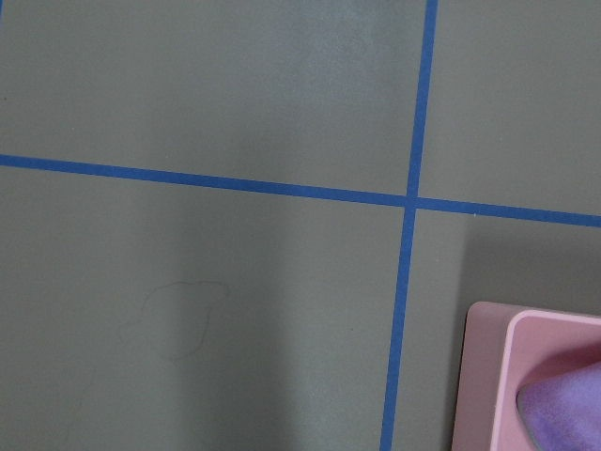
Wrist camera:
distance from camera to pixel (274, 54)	15 in.
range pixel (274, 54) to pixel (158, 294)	9 in.
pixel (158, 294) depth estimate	15 in.
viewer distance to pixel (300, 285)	15 in.
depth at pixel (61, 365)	15 in.
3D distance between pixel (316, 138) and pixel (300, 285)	5 in.
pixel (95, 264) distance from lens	15 in.
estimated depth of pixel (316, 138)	15 in.
